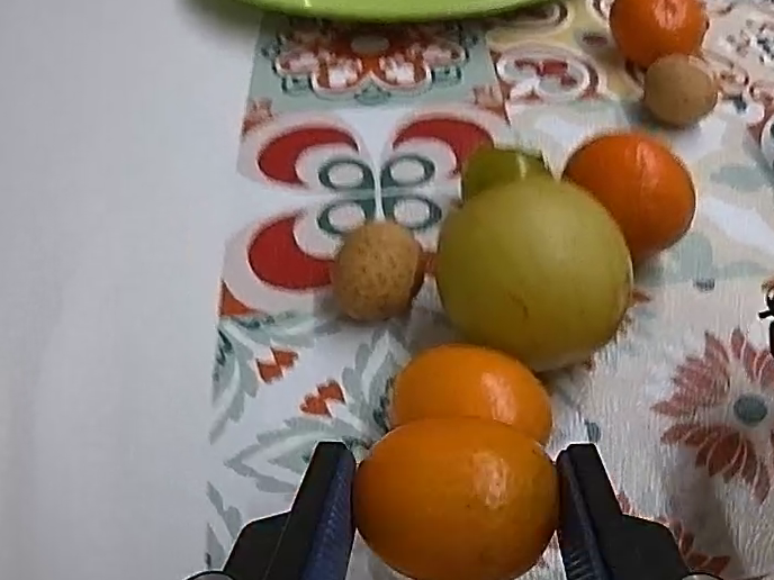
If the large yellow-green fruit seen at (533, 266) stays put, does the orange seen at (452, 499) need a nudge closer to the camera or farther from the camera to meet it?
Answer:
Farther.
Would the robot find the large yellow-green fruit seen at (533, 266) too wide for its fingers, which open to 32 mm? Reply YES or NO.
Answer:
YES.
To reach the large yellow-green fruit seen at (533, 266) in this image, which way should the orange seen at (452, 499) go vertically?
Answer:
Up.
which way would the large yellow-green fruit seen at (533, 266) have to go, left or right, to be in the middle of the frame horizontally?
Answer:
Left.
